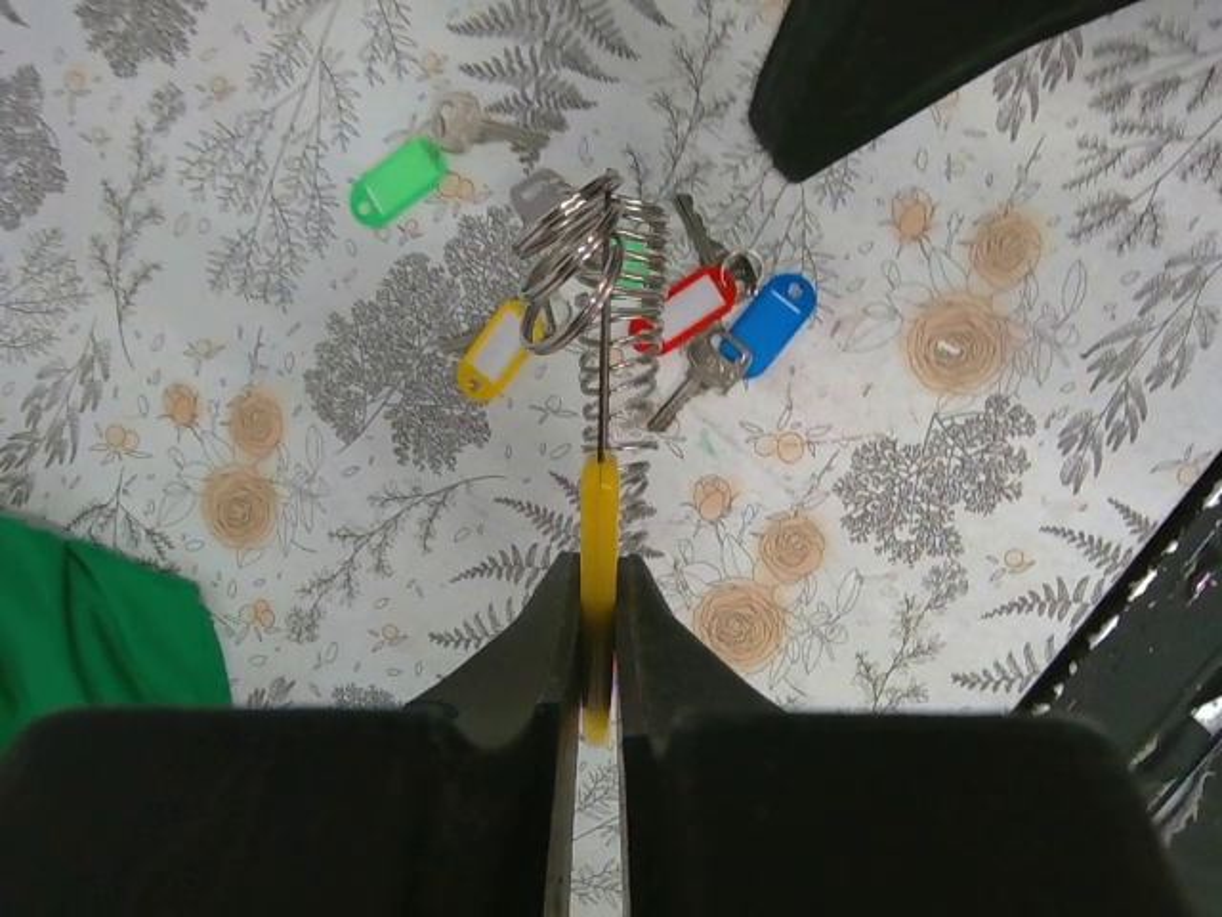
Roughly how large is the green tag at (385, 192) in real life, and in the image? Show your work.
Actual size ≈ 4.8 cm
Edge pixels: (353, 216), (441, 151)
Apparent size = √((441 - 353)² + (216 - 151)²) = 109 px
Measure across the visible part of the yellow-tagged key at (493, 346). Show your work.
Actual size ≈ 2.2 cm
Edge pixels: (478, 336), (520, 366)
Apparent size = √((520 - 478)² + (366 - 336)²) = 52 px
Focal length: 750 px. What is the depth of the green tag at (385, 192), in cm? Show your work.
Distance from the camera = focal length × actual size / apparent size = 750 × 4.8 / 109 = 33.0 cm
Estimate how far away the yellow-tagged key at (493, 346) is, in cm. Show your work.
Distance from the camera = focal length × actual size / apparent size = 750 × 2.2 / 52 = 31.7 cm
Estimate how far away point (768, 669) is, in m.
0.32
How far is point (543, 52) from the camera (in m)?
0.31
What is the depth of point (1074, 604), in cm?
30.1
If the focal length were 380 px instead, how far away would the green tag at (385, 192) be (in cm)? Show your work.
Distance from the camera = focal length × actual size / apparent size = 380 × 4.8 / 109 = 16.7 cm
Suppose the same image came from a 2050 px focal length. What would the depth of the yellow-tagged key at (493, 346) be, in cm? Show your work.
Distance from the camera = focal length × actual size / apparent size = 2050 × 2.2 / 52 = 86.7 cm
